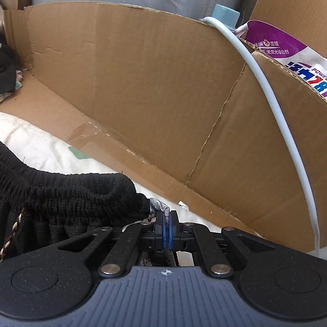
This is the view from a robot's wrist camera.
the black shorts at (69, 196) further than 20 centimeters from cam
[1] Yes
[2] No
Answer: [2]
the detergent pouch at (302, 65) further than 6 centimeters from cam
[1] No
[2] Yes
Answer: [2]
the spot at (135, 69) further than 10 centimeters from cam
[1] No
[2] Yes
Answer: [2]
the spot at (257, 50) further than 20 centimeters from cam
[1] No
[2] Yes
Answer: [1]
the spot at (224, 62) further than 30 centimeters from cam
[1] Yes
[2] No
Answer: [2]
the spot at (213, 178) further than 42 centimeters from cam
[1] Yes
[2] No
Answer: [2]
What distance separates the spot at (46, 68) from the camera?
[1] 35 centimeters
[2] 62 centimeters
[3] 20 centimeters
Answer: [1]
